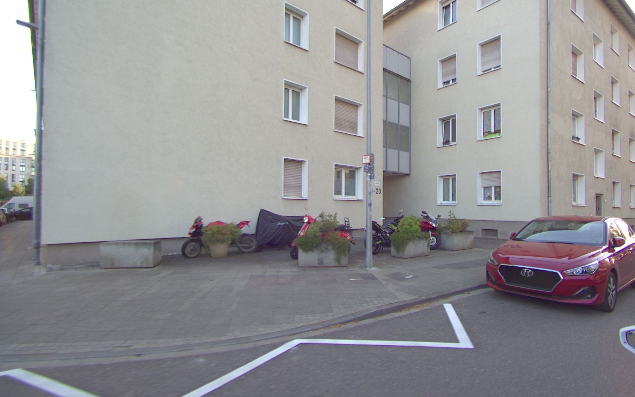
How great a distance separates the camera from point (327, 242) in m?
8.01

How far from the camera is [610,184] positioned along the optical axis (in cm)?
2109

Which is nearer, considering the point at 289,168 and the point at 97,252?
the point at 97,252

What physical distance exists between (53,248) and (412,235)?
361 inches

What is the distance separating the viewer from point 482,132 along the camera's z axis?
629 inches

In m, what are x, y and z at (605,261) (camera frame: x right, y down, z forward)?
(4.46, 0.91, 5.09)

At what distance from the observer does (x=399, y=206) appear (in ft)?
66.1

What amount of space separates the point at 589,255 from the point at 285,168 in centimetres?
926

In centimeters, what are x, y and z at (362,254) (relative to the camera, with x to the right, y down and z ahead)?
(126, 152, 956)

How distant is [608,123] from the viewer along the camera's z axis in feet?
65.8

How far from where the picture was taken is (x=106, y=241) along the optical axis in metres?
7.55

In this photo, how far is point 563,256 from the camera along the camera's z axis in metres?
5.15

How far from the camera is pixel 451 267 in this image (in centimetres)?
792

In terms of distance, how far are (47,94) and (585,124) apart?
23.0 meters

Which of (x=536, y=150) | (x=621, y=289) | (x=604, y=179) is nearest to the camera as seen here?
(x=621, y=289)

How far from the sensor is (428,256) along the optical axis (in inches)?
373

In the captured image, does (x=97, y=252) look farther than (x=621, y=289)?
Yes

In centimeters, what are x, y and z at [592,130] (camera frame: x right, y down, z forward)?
(1519, -380, 1818)

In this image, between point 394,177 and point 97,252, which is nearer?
point 97,252

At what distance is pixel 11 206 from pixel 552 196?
50.1 metres

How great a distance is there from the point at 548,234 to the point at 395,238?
12.0 feet

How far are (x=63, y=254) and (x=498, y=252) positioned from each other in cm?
957

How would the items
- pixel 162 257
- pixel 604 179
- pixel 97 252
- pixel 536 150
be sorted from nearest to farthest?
pixel 97 252 < pixel 162 257 < pixel 536 150 < pixel 604 179
